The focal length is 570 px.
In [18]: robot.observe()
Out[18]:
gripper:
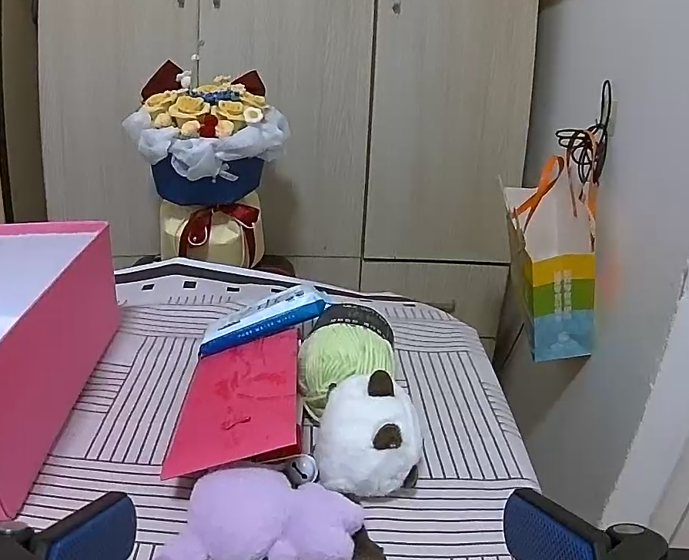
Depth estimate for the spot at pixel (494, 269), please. The spot at pixel (494, 269) lies at roughly 1.318 metres from the camera.
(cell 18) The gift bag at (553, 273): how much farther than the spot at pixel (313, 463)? Taking the spot at pixel (313, 463) as the reference, the gift bag at (553, 273) is farther away by 0.445 metres.
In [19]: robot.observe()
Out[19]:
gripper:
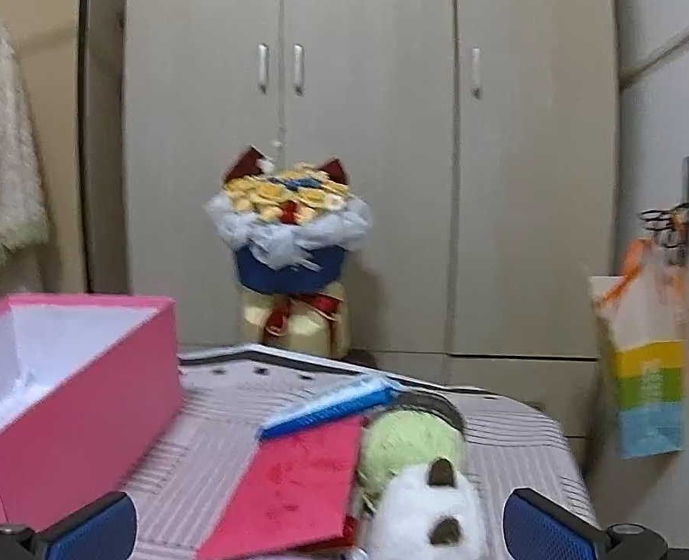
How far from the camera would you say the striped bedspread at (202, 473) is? Looking through the camera, the striped bedspread at (202, 473) is about 0.437 metres away.
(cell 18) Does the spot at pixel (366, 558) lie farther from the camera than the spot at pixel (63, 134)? No.
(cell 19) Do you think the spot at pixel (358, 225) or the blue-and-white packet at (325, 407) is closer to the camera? Of the blue-and-white packet at (325, 407) and the spot at pixel (358, 225), the one nearer the lens is the blue-and-white packet at (325, 407).
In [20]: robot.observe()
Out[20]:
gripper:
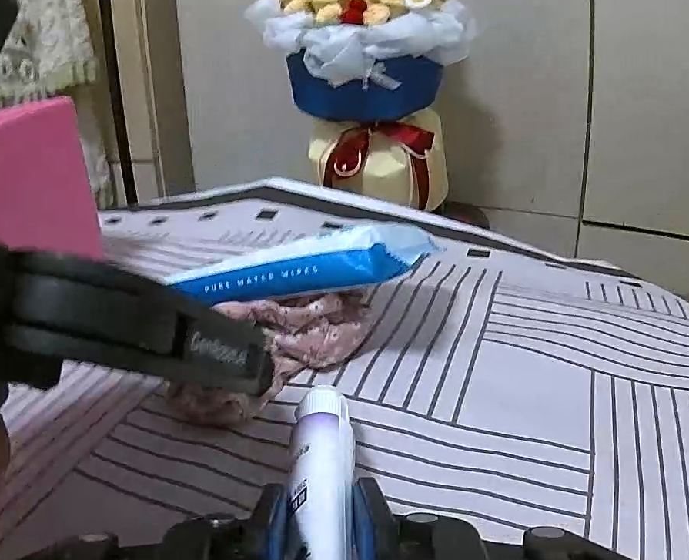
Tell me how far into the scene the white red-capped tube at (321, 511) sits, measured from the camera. Looking through the camera, the white red-capped tube at (321, 511) is about 0.125 metres away.
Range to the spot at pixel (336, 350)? In camera coordinates, the spot at pixel (336, 350) has a depth of 0.232 metres.
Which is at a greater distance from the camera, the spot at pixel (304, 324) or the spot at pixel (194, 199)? Between the spot at pixel (304, 324) and the spot at pixel (194, 199), the one lying at greater depth is the spot at pixel (194, 199).
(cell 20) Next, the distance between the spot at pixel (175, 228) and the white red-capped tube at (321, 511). The direct distance between the spot at pixel (175, 228) and the white red-capped tube at (321, 511) works out to 0.350 metres.
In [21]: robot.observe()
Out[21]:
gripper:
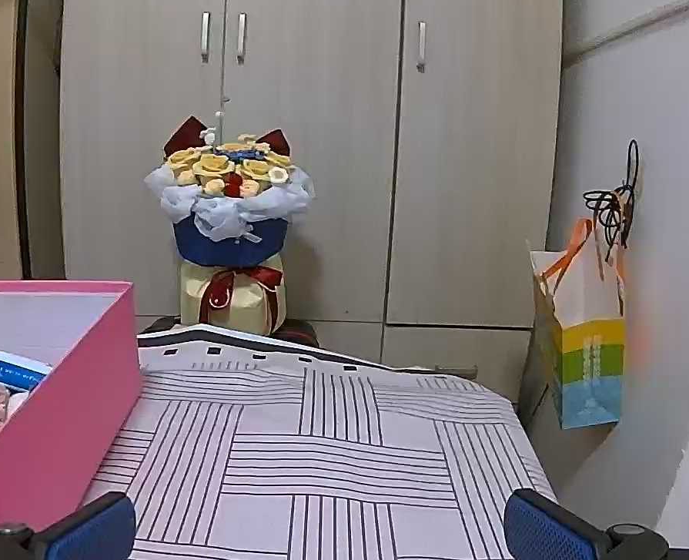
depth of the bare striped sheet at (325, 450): Relative to the camera, the bare striped sheet at (325, 450) sits at a depth of 0.461 metres.
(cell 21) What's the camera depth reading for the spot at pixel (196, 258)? From where the picture was taken, the spot at pixel (196, 258) is about 0.942 metres away.
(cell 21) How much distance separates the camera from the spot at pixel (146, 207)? The distance between the camera and the spot at pixel (146, 207) comes out to 1.148 metres.
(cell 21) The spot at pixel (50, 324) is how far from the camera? The depth of the spot at pixel (50, 324) is 0.507 metres.
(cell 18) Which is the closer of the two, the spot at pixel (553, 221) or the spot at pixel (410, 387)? When the spot at pixel (553, 221) and the spot at pixel (410, 387) are compared by distance to the camera, the closer is the spot at pixel (410, 387).
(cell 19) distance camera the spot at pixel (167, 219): The scene depth at the spot at pixel (167, 219) is 1.204 metres.
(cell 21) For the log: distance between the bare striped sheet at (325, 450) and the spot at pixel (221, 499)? distance from the bare striped sheet at (325, 450) to the spot at pixel (221, 499) is roughly 0.103 metres
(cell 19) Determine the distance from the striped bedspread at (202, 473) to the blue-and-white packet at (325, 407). From the striped bedspread at (202, 473) to the blue-and-white packet at (325, 407) it is 0.115 metres.
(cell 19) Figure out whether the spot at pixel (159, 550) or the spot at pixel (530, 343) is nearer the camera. The nearer to the camera, of the spot at pixel (530, 343) and the spot at pixel (159, 550), is the spot at pixel (159, 550).
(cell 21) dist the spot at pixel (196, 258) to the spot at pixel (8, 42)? The Euclidean distance from the spot at pixel (196, 258) to the spot at pixel (8, 42) measures 0.790 metres.
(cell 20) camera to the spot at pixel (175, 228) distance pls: The distance from the camera to the spot at pixel (175, 228) is 0.437 metres.
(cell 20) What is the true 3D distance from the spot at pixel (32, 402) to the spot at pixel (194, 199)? A string stretched from the spot at pixel (32, 402) to the spot at pixel (194, 199) would measure 0.312 metres.
